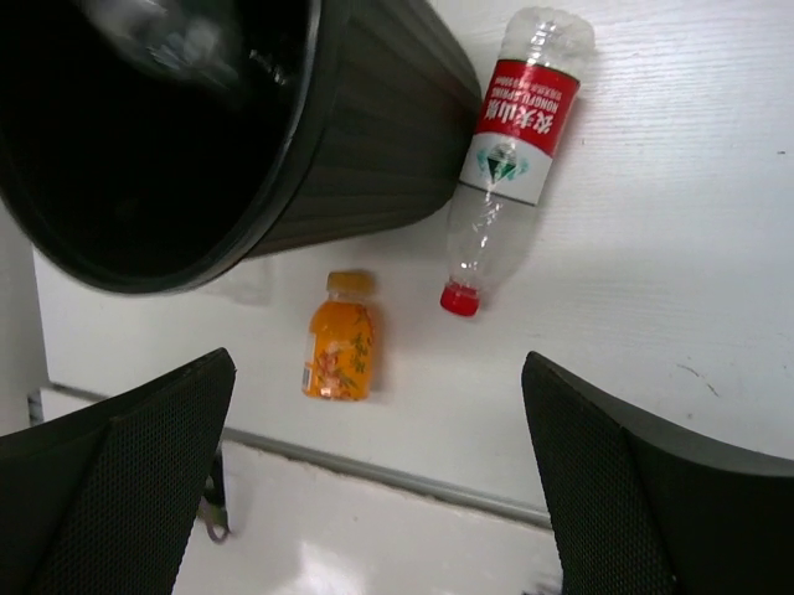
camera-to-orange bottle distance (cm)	43.1
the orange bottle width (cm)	6.0
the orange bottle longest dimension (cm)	11.8
